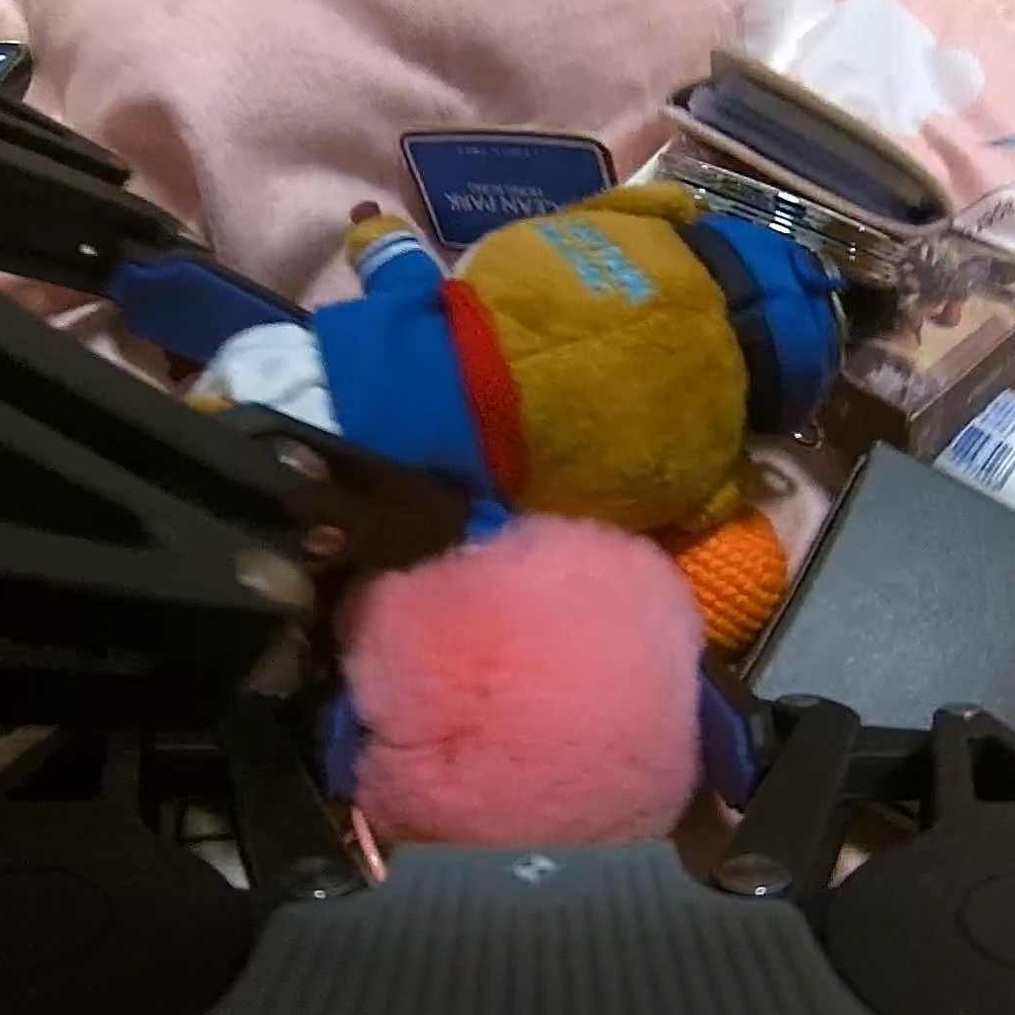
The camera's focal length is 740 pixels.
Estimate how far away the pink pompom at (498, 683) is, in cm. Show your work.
True size ≈ 5.5 cm
Edges: (346, 683), (700, 683)
Size in pixels = 700 - 346 = 354 px
Depth = focal length * true size / size in pixels = 740 * 5.5 / 354 = 11.5 cm
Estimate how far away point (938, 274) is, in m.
0.189
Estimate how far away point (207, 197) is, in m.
0.140
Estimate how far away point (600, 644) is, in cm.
10.9
